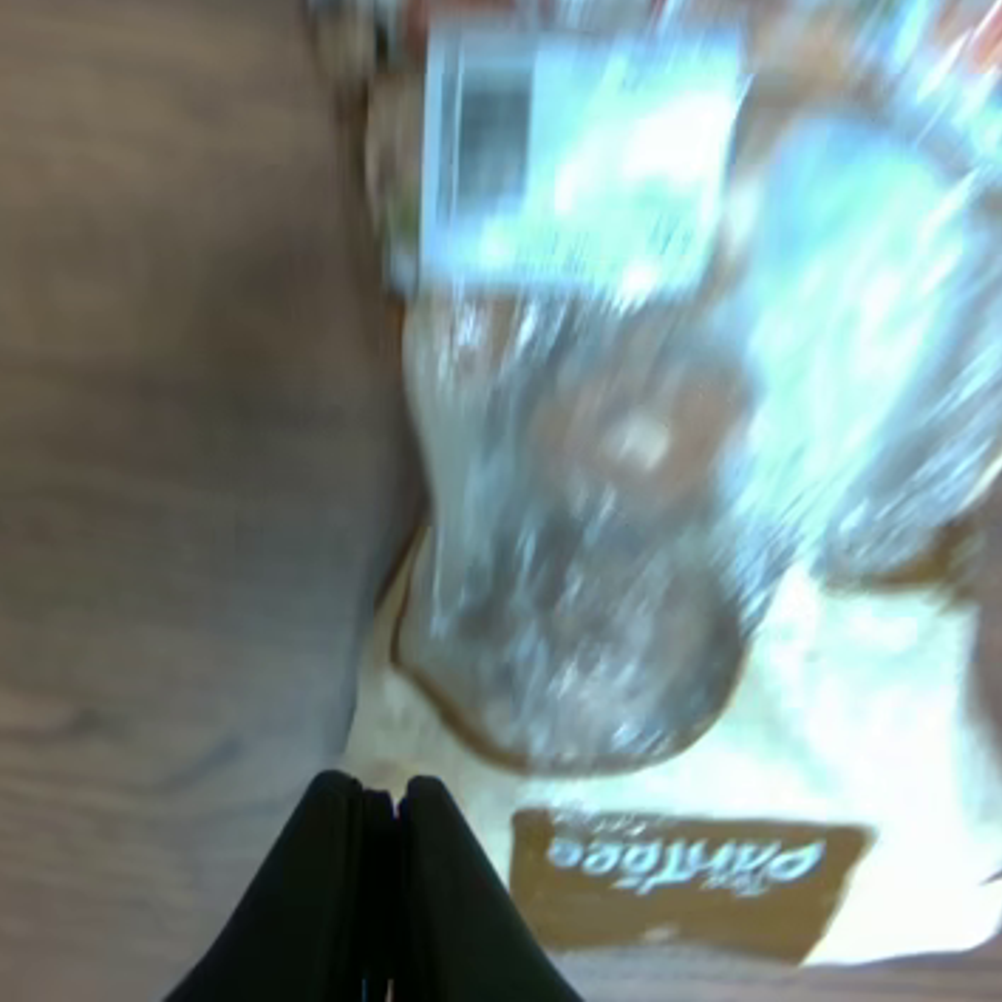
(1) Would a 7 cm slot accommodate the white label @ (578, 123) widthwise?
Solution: Yes.
